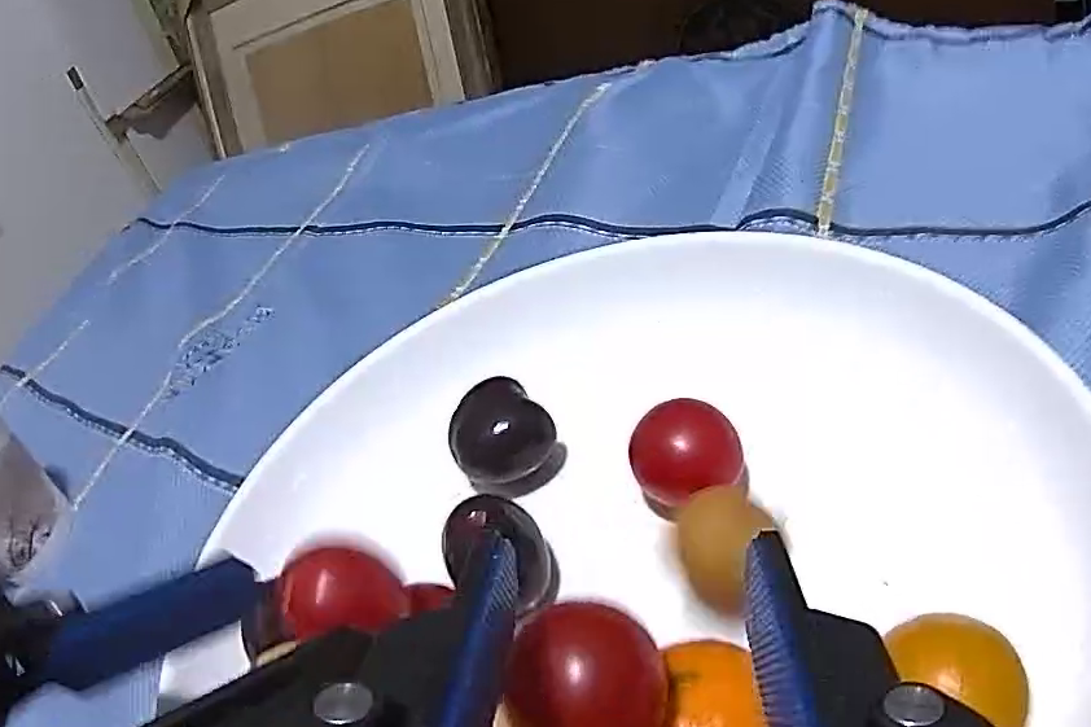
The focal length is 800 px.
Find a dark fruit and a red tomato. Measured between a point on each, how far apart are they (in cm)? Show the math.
Dark fruit: pixel (500, 438), depth ≈ 22.6 cm
Red tomato: pixel (587, 690), depth ≈ 12.0 cm
Offset in the image plane ≈ 4.2 cm
Depth offset = 22.6 − 12.0 = 10.6 cm
Straight-line distance = √(offset in the image plane² + depth offset²) = √(4.2² + 10.6²) = 11.4 cm
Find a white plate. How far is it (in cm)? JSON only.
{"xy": [933, 455], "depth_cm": 20.2}
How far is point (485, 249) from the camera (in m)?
0.363
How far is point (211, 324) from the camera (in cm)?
39.3
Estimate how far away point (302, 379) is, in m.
0.329
